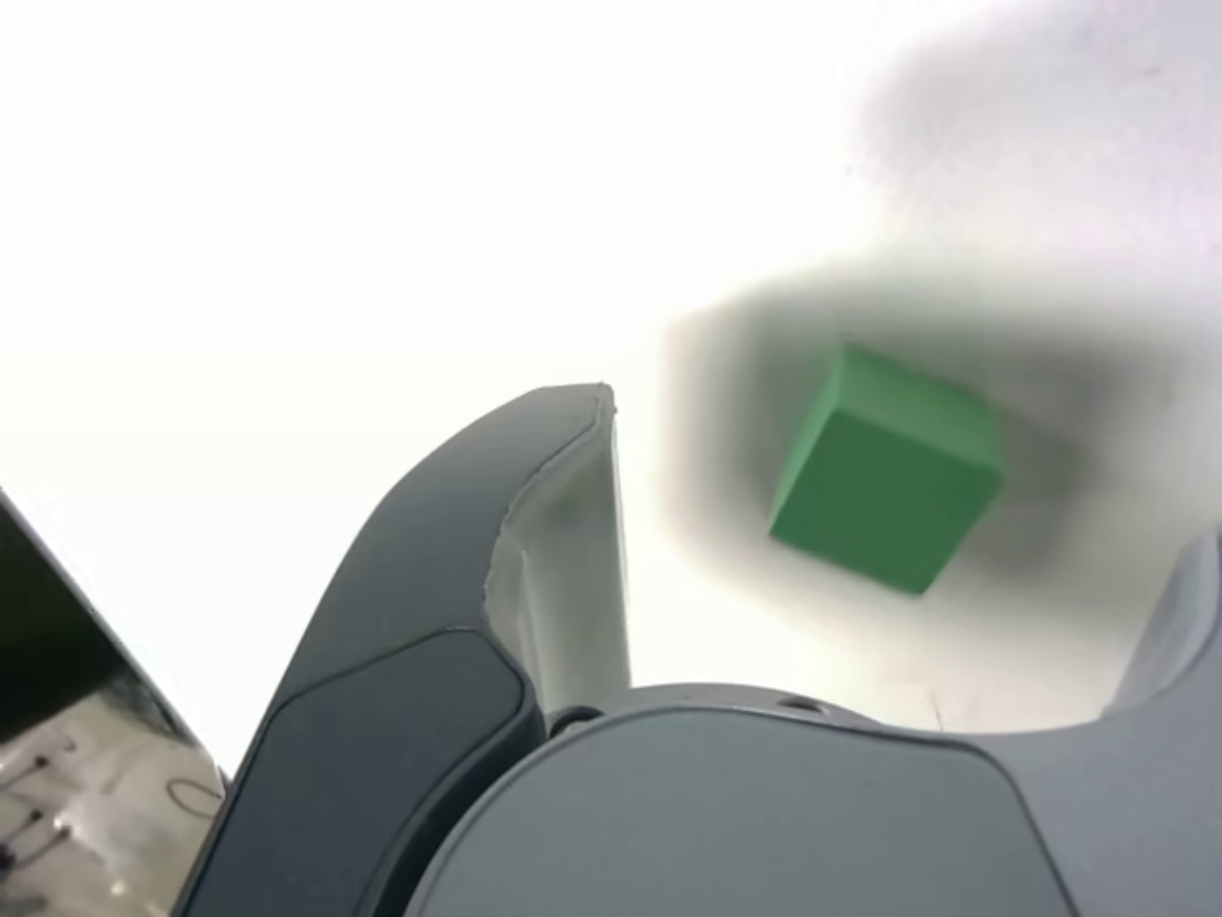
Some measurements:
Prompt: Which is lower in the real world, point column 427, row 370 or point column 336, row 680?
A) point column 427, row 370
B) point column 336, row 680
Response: A

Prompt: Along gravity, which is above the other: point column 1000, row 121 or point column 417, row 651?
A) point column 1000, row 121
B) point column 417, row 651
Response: B

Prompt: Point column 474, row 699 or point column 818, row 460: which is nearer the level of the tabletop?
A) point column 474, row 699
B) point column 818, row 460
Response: B

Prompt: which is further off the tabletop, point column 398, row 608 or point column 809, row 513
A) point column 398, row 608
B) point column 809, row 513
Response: A

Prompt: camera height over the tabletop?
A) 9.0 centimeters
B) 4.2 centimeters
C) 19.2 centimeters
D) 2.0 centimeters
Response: C

